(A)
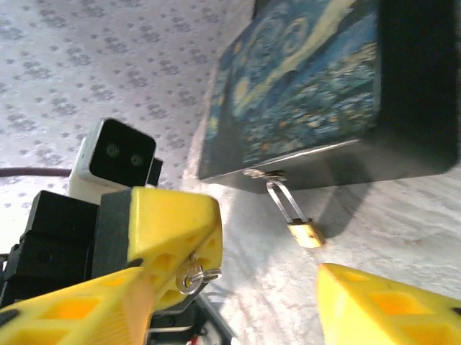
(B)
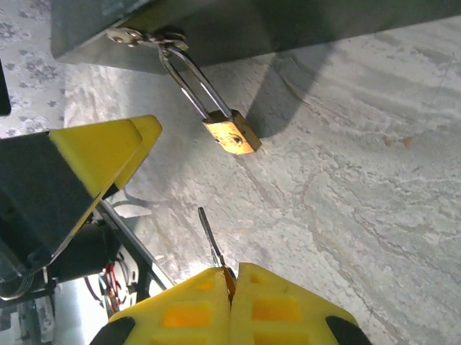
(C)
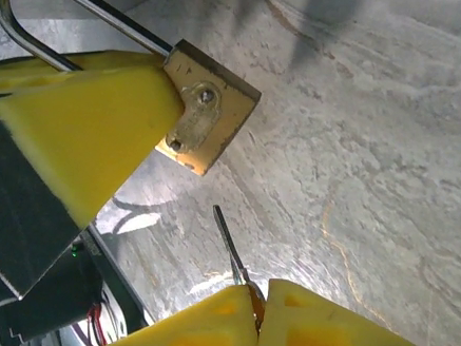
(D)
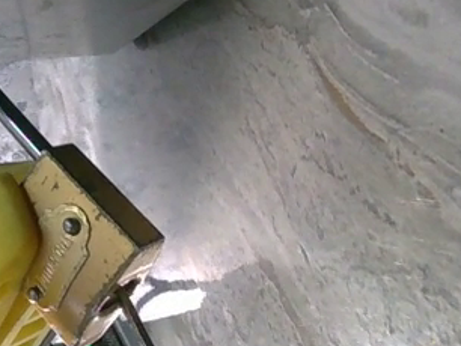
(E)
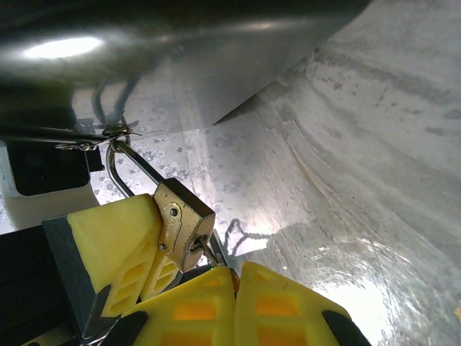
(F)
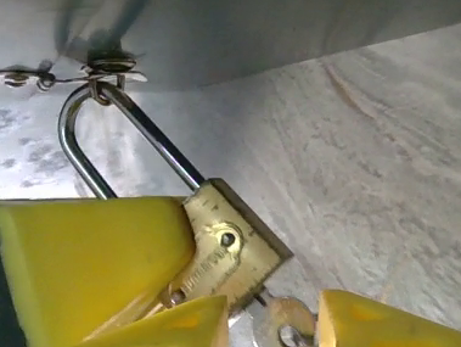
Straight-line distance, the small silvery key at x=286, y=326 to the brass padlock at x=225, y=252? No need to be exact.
21 mm
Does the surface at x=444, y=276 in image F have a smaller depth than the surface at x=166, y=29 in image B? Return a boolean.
true
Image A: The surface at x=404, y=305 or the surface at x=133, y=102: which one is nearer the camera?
the surface at x=404, y=305
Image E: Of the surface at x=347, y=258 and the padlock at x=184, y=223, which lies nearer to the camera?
the surface at x=347, y=258
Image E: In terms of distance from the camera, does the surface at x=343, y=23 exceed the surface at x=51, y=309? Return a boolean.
false
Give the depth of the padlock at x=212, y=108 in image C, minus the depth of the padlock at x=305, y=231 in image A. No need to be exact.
-143 mm
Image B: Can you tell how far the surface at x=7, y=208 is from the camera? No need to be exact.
136 mm
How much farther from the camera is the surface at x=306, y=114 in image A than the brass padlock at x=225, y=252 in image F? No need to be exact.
79 mm
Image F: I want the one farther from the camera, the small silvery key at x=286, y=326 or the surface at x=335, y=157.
the surface at x=335, y=157
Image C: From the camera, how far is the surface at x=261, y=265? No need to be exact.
139 mm
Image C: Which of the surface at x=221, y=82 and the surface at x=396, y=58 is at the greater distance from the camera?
the surface at x=221, y=82
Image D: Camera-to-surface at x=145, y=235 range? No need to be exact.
97 mm
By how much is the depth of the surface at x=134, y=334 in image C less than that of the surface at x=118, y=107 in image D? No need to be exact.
198 mm
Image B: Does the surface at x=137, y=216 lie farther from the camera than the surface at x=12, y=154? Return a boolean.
true
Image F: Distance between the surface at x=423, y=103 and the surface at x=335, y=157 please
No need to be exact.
36 mm
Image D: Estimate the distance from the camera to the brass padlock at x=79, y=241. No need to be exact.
98 mm
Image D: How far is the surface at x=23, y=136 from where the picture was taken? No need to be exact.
106 mm
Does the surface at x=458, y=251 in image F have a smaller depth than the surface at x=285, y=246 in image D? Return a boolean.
true
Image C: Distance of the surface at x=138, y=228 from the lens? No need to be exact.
249 mm
